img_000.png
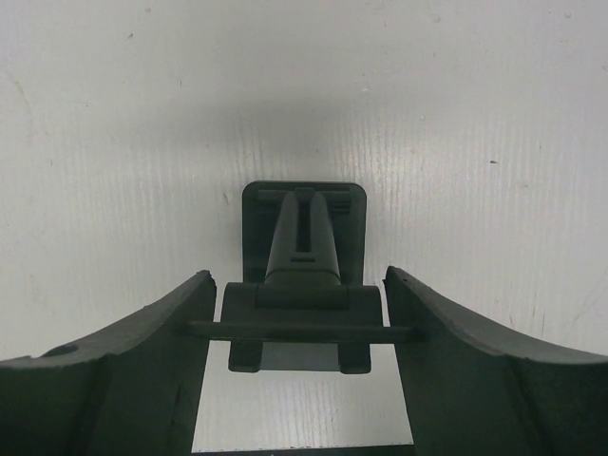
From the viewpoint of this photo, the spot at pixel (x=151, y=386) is 9 cm away.
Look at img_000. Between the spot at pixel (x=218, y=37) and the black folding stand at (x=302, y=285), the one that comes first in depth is the black folding stand at (x=302, y=285).
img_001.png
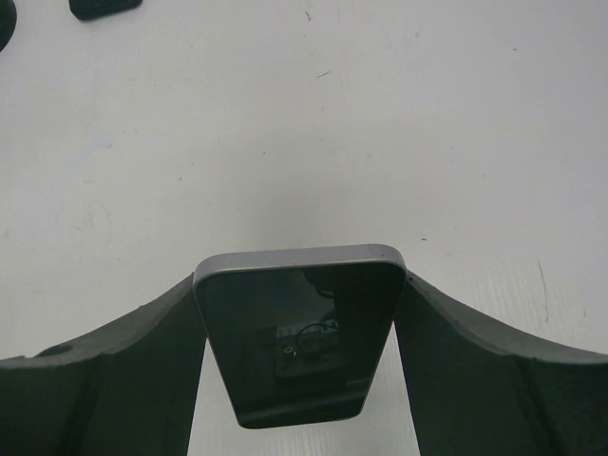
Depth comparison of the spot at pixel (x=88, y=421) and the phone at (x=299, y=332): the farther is the phone at (x=299, y=332).
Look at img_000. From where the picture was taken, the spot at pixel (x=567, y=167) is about 21 cm away.
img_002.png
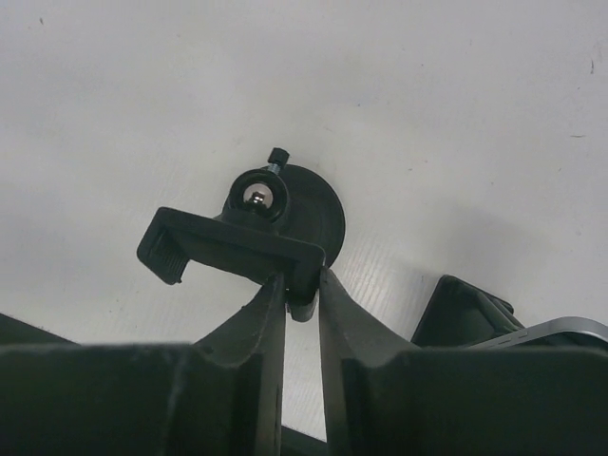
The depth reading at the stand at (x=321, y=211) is 34 cm.
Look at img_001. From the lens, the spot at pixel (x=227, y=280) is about 12 cm away.
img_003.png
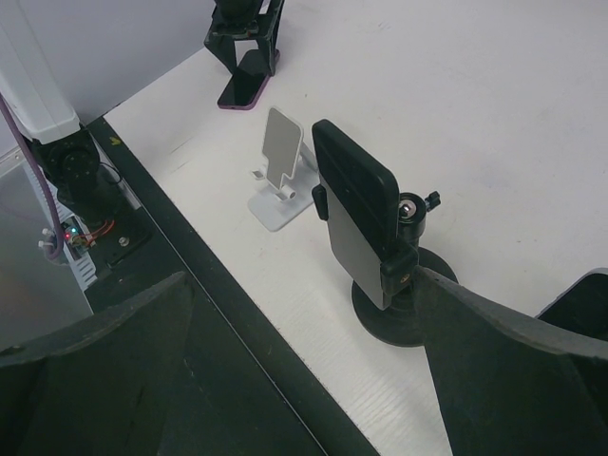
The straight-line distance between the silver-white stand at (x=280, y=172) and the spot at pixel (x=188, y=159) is 22 cm.
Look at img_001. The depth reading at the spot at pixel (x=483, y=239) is 29 cm.
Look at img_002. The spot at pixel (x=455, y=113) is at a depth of 35 cm.
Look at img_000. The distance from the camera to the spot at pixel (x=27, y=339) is 23 cm.
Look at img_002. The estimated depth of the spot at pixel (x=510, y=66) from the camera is 35 cm.
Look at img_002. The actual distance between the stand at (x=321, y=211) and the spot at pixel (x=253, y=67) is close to 15 cm.
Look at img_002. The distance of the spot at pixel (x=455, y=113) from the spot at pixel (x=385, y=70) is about 8 cm.
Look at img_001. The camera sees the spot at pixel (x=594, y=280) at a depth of 28 cm.
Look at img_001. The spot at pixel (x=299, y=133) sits 33 cm from the camera.
